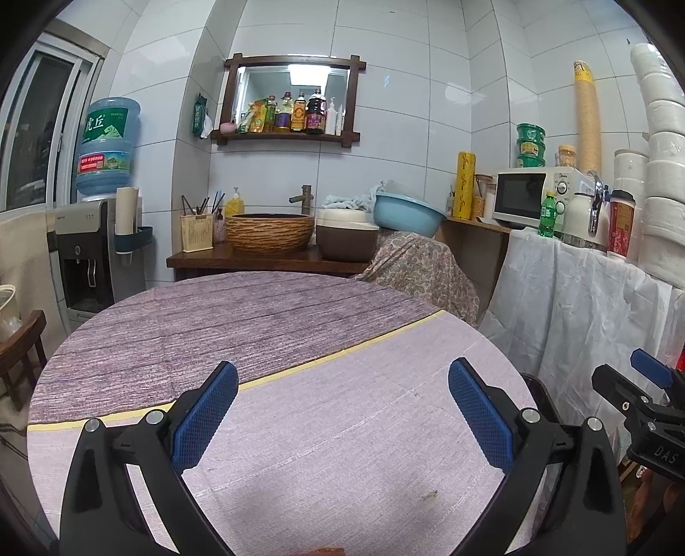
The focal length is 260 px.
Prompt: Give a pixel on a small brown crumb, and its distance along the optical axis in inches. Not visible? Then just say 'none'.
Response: column 429, row 495, 6.4 inches

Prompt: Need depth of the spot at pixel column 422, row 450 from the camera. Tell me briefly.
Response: 8.5 inches.

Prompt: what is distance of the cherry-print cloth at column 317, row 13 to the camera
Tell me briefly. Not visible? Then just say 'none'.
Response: none

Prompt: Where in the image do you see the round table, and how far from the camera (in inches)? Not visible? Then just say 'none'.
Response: column 300, row 325, 17.6 inches

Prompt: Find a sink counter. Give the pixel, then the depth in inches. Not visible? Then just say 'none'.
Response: column 257, row 259, 35.8 inches

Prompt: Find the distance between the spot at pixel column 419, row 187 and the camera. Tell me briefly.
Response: Its depth is about 52.8 inches.

